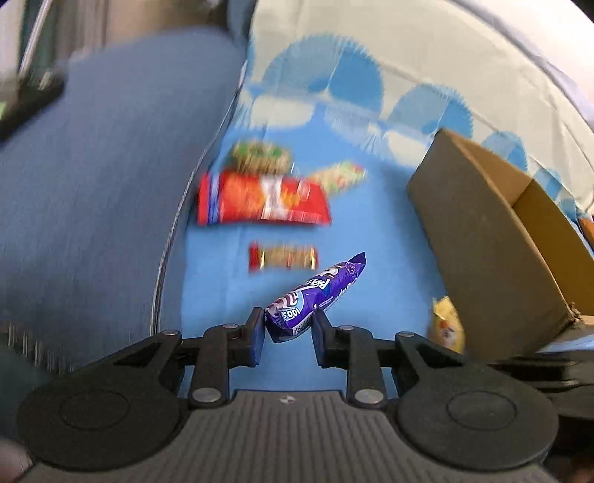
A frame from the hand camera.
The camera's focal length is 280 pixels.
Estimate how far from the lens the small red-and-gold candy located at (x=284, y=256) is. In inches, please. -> ~10.3 in
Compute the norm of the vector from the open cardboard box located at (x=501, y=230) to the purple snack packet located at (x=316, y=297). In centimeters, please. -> ~21.6 cm
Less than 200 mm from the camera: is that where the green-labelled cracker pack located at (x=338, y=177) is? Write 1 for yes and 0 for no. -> 0
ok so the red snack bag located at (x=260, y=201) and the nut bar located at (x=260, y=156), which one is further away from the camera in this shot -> the nut bar
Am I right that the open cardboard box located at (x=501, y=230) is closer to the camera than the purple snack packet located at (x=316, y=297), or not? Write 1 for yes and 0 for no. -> 0
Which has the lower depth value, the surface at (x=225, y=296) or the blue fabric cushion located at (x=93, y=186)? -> the blue fabric cushion located at (x=93, y=186)
